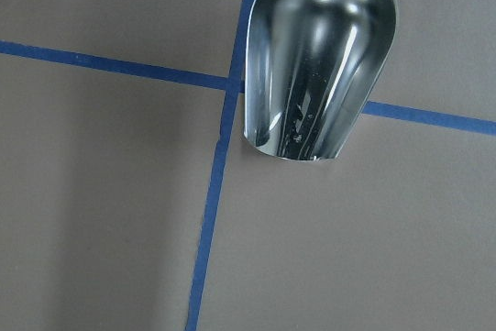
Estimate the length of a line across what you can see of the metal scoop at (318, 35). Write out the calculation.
Actual span ~ 10.3 cm
Endpoints: (247, 26), (391, 45)
Apparent span = sqrt((391 - 247)**2 + (45 - 26)**2) = 145 px
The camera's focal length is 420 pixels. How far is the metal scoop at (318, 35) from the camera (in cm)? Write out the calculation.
Distance from the camera = focal length * actual span / apparent span = 420 * 10.3 / 145 = 29.8 cm
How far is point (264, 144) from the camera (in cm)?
32.4
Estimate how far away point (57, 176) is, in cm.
34.9
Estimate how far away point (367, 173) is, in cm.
33.2
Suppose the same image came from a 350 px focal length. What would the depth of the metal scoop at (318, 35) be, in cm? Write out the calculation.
Distance from the camera = focal length * actual span / apparent span = 350 * 10.3 / 145 = 24.9 cm
